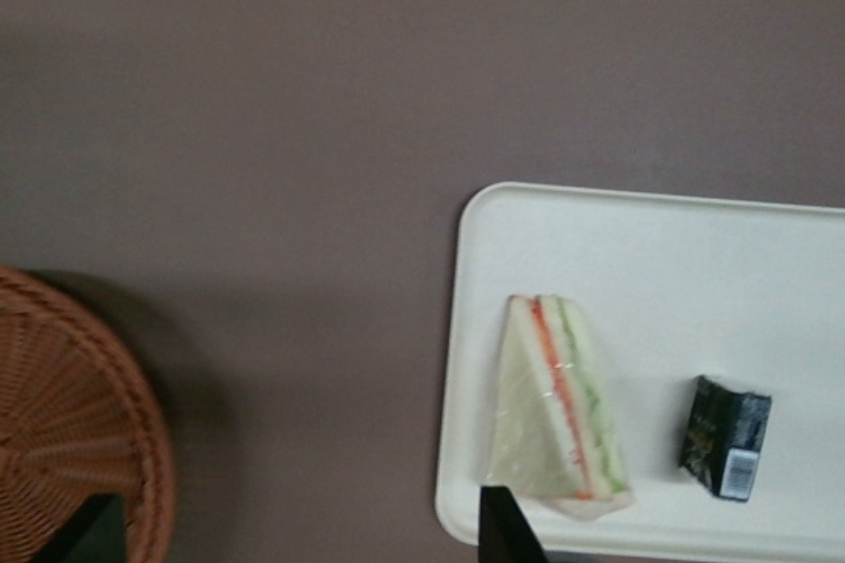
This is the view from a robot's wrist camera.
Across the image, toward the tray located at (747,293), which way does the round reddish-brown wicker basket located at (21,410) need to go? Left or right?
right
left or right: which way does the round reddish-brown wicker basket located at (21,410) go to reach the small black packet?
right
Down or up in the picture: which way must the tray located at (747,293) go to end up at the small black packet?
down
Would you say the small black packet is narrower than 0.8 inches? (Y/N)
N
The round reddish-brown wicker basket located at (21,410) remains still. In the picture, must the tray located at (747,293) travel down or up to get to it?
down
